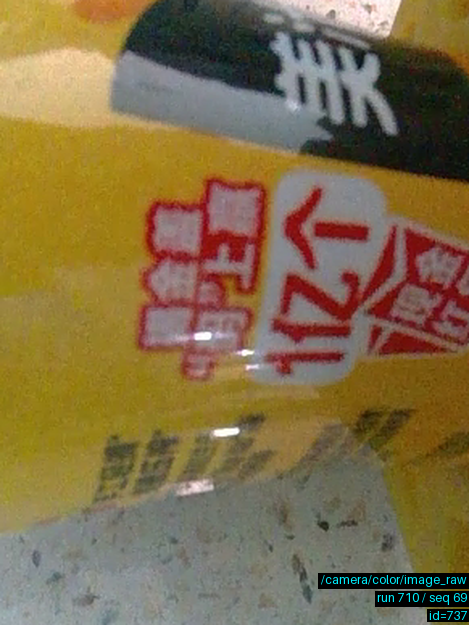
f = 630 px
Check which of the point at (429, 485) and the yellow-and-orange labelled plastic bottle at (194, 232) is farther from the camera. The point at (429, 485)
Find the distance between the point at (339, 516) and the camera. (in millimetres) 106 millimeters
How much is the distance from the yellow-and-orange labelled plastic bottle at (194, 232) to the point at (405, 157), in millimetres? 18 millimeters
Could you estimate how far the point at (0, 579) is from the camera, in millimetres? 89 millimeters
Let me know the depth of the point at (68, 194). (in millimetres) 41 millimeters
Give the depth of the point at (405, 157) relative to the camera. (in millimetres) 49 millimeters
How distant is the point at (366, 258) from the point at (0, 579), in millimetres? 73 millimeters
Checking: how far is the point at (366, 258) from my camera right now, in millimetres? 48 millimeters
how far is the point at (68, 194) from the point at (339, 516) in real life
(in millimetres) 82 millimeters
